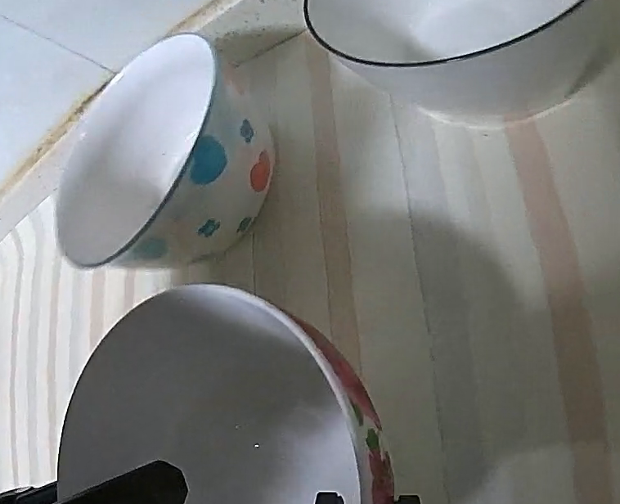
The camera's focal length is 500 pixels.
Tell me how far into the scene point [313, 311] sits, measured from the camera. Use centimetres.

19.1 centimetres.

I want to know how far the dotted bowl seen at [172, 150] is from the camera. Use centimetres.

It's 26.6 centimetres away.

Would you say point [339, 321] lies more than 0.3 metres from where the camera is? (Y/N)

N

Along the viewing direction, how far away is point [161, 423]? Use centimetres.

Approximately 16.5 centimetres.

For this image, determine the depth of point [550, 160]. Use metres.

Maybe 0.154 metres.

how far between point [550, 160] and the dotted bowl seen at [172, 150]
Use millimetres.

Best guess: 190 millimetres.

